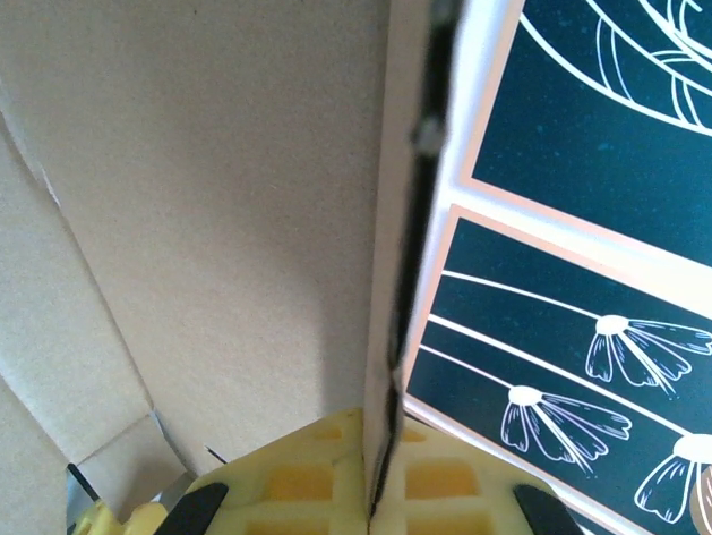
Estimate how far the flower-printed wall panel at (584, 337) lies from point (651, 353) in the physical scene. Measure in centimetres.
5.6
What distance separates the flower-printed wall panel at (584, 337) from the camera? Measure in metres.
0.431
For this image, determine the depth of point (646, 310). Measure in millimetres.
383
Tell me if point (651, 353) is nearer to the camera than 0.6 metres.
yes
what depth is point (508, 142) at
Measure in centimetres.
36.9
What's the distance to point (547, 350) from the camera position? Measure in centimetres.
46.4
